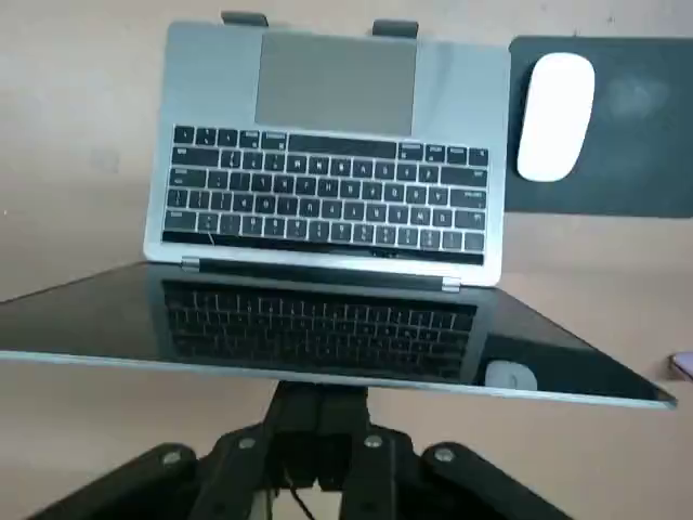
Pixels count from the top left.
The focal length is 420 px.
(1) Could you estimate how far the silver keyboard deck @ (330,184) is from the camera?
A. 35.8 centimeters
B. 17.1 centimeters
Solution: A
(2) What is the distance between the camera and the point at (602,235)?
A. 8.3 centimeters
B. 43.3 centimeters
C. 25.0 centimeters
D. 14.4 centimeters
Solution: B
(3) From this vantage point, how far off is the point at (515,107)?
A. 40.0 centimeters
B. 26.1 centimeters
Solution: A
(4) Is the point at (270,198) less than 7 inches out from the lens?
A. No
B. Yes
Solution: A
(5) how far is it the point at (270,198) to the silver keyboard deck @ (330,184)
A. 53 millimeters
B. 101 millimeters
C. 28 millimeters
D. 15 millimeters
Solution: A
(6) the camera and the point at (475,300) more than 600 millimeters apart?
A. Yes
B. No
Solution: B
